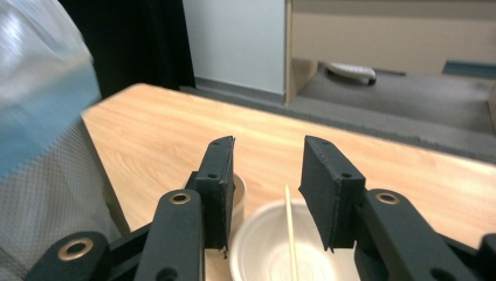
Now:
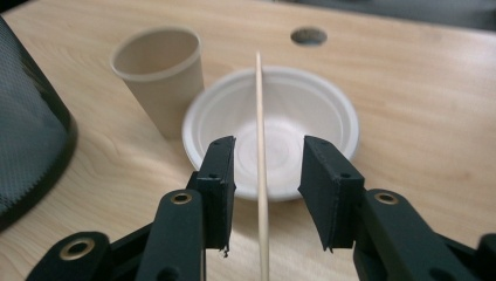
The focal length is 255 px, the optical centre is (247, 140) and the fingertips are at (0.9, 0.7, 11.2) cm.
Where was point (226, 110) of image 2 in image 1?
[261, 235]
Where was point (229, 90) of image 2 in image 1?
[265, 219]
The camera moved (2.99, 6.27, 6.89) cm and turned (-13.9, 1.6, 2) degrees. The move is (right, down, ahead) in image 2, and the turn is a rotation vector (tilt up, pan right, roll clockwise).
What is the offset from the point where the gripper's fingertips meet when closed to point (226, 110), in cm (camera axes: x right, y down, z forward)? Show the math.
Match in image 1: (261, 235)
Lens distortion: small
Without the rotation = (261, 235) rotated by (13.9, -1.6, -2) degrees = (255, 169)
Parallax in y = 169 − 110 = 59 px
Pixels from centre = 169 − 140 = 29 px
Depth = (focal length × move down − pixels from centre × move ahead) / parallax = (255 × 6.27 − 29 × 6.89) / 59 = (1598.85 − 199.81) / 59 = 1399.04 / 59 = 23.7 cm
Right of the camera = (x − centre x) × depth / focal length = (226 − 247) × 23.7 / 255 = -2.0 cm
Down from the camera = (y − centre y) × depth / focal length = (110 − 140) × 23.7 / 255 = -2.8 cm
From the fingertips = (right, down, depth) − fingertips = (-2.0, -2.8, 23.7) − (0.9, 0.7, 11.2) = (-2.9, -3.5, 12.5) cm
If I closed now, would that point be between the fingertips? no
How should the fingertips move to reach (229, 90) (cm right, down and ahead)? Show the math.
Match in image 1: (265, 219)
Lens distortion: small
Without the rotation = (265, 219) rotated by (13.9, -1.6, -2) degrees = (259, 154)
Parallax in y = 154 − 90 = 64 px
Pixels from centre = 154 − 140 = 14 px
Depth = (focal length × move down − pixels from centre × move ahead) / parallax = (255 × 6.27 − 14 × 6.89) / 64 = (1598.85 − 96.46) / 64 = 1502.39 / 64 = 23.5 cm
Right of the camera = (x − centre x) × depth / focal length = (229 − 247) × 23.5 / 255 = -1.7 cm
Down from the camera = (y − centre y) × depth / focal length = (90 − 140) × 23.5 / 255 = -4.6 cm
From the fingertips = (right, down, depth) − fingertips = (-1.7, -4.6, 23.5) − (0.9, 0.7, 11.2) = (-2.6, -5.3, 12.3) cm
If I closed now, would that point be between the fingertips? no
